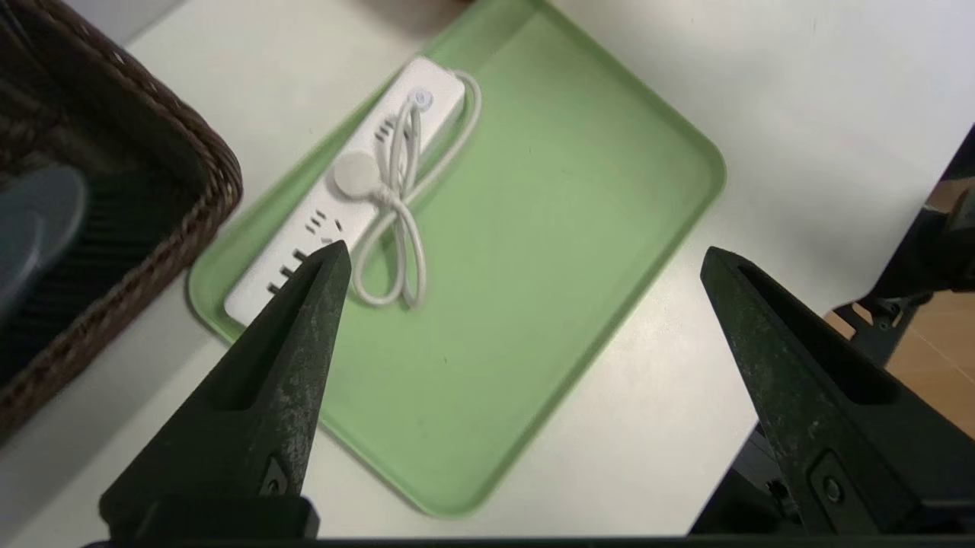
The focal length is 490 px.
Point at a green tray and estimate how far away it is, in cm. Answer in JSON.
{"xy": [560, 211], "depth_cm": 40.5}
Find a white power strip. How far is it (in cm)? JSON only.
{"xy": [330, 218], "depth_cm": 34.4}
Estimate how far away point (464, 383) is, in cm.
36.8
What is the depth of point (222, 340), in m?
0.351
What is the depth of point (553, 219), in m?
0.403
